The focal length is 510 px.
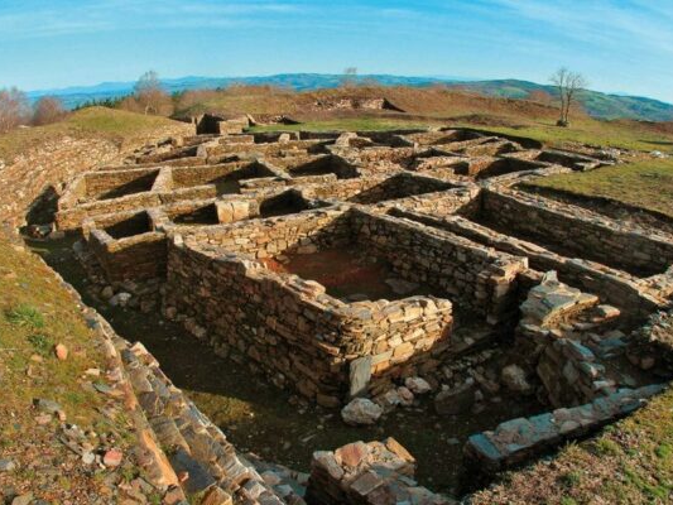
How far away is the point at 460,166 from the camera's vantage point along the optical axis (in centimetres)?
1910

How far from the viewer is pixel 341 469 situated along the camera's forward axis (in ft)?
18.2

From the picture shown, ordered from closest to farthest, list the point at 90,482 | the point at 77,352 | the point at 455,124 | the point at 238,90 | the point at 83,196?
the point at 90,482, the point at 77,352, the point at 83,196, the point at 455,124, the point at 238,90

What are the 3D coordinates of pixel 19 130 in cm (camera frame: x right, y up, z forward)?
(-1482, 570, 2387)

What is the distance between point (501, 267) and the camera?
867cm

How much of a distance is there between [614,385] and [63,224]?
46.1ft

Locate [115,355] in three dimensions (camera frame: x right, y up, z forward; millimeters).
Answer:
(-2373, -1105, 5491)

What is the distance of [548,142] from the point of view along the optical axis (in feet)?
80.0

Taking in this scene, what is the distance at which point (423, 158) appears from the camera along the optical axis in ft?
66.4

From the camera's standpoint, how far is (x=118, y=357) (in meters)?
5.55

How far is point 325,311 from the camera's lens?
7261mm

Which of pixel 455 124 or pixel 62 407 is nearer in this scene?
pixel 62 407

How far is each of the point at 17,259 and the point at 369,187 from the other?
10.6 m

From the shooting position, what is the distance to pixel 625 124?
39286mm

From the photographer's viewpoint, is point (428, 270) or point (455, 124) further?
point (455, 124)

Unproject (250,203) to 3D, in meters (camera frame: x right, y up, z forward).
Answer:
(-2.32, 1.31, 13.82)

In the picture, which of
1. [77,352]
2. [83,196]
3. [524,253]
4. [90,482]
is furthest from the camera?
[83,196]

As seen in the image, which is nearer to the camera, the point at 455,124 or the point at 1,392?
the point at 1,392

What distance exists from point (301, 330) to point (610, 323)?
4.67 meters

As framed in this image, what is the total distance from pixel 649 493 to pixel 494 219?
33.2 ft

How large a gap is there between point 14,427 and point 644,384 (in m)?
6.78

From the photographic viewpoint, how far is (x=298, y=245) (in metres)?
11.9

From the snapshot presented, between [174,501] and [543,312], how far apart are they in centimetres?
597
